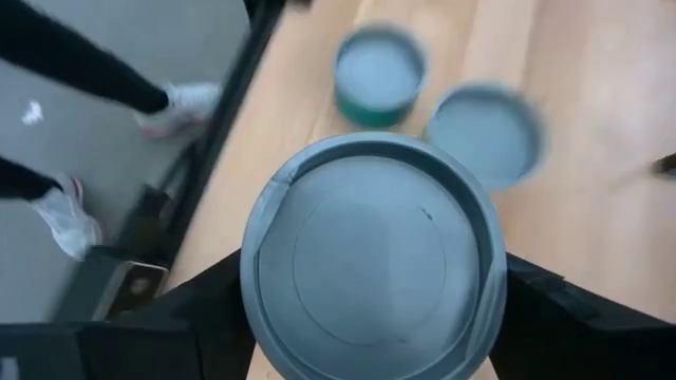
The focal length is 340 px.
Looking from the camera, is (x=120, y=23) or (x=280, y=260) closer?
(x=280, y=260)

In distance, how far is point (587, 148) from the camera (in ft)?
0.809

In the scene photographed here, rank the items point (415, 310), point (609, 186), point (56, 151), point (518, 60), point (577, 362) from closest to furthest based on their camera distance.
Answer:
point (577, 362), point (415, 310), point (609, 186), point (518, 60), point (56, 151)

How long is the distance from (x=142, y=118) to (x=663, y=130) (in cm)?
124.9

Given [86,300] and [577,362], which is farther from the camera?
[86,300]

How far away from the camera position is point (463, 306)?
3.46 inches

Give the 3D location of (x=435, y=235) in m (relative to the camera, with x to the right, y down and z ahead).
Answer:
(0.027, 0.012, 0.092)

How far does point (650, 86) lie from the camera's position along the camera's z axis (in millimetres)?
260

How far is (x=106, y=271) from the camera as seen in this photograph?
0.178 meters

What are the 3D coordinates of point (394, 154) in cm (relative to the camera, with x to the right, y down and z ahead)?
(1.6, -1.1, 9.7)

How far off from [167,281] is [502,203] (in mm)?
229

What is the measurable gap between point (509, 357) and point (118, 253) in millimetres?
188

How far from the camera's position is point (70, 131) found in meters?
1.138

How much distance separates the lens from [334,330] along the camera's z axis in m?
0.089

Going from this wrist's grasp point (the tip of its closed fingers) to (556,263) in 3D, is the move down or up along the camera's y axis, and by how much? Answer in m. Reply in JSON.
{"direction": "down", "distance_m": 0.028}

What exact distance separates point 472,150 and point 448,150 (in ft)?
0.046

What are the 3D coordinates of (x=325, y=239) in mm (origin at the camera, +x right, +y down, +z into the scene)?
(-3, 13, 93)

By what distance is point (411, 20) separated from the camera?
0.914 feet

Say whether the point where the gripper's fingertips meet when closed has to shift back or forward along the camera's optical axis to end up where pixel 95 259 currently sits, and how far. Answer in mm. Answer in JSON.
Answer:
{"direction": "forward", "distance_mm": 70}

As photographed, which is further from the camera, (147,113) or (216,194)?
(147,113)

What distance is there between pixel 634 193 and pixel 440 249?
232 millimetres

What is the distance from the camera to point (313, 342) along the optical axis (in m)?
0.088

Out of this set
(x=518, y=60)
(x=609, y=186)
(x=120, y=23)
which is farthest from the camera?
(x=120, y=23)

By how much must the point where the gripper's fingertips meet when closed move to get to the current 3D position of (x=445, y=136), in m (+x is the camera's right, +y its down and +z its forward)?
(0.050, -0.050, 0.083)

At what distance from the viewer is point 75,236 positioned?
94.0cm

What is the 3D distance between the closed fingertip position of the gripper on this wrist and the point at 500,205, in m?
0.162

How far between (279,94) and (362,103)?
0.238 feet
